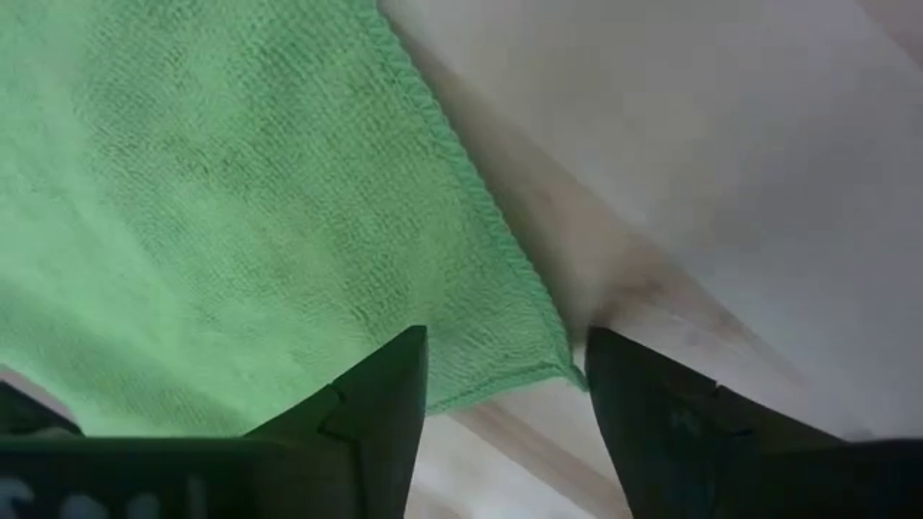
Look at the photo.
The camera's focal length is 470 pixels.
State whether the green towel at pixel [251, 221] appears left or right of the gripper. Tell me briefly.

Left for the green towel.

If the end effector travels 7 millimetres straight along where it's pointed, does it stop short of the green towel? (yes/no)

yes

